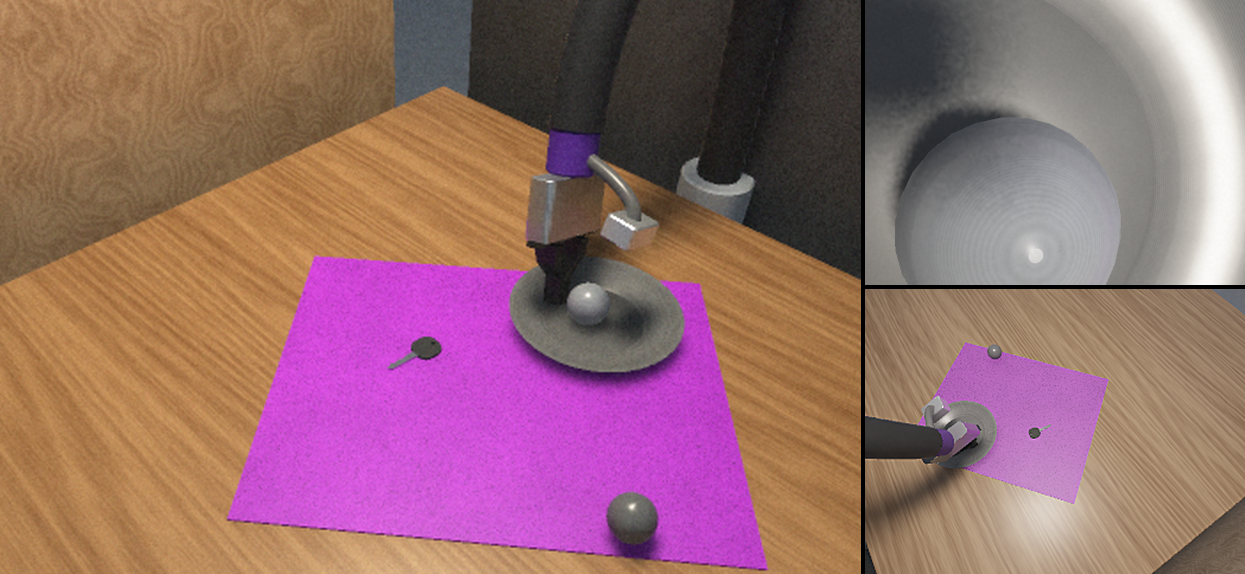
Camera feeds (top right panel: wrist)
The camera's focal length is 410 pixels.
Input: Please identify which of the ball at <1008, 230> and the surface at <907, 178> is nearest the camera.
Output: Looks like the ball at <1008, 230>.
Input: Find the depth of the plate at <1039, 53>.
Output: I'd say 10.5 cm.
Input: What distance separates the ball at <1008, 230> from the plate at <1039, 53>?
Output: It comes to 5.6 cm.
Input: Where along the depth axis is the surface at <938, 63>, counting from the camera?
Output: I'd estimate 9.9 cm.
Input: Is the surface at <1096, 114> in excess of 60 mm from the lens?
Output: yes
